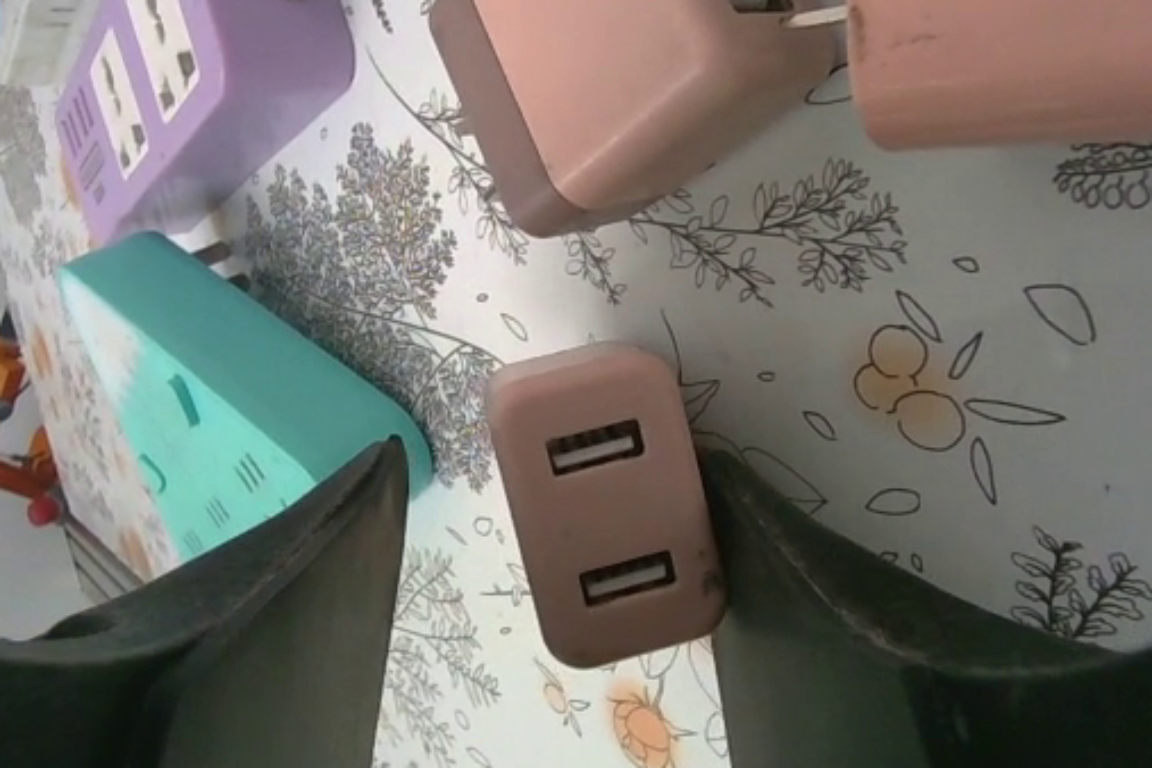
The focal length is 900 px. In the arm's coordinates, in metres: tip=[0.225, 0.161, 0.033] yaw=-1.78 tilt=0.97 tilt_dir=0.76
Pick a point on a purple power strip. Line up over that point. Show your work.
Purple power strip: at (205, 71)
Where the gripper would land: (644, 430)
Offset right in the picture ≈ -0.103 m
Offset up in the picture ≈ 0.058 m
Picture right, in the arm's axes = (cos(yaw), sin(yaw)) = (cos(-1.78), sin(-1.78)) = (-0.208, -0.978)
Picture up, in the arm's axes = (-sin(yaw), cos(yaw)) = (0.978, -0.208)
Move = offset right × picture right + offset up × picture up = -0.103 × (-0.208, -0.978) + 0.058 × (0.978, -0.208) = (0.078, 0.089) m
Target = tip + move = (0.225, 0.161) + (0.078, 0.089) = (0.303, 0.250) m
Length of the move = √(0.078² + 0.089²) = 0.118 m
Lined up before the move (within 0.02 m)? 0.118 ≥ 0.02, so no
